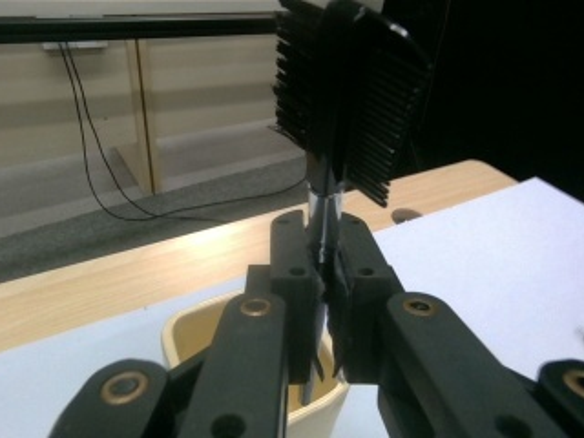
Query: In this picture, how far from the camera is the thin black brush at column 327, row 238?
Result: 3.5 in
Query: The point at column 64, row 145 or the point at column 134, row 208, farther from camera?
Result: the point at column 134, row 208
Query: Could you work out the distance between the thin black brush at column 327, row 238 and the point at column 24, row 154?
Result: 54.3 in
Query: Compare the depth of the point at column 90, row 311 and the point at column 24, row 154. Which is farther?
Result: the point at column 24, row 154
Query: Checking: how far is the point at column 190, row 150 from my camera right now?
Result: 65.4 in
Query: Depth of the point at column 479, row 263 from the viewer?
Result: 17.6 in
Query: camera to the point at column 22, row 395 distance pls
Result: 10.7 in
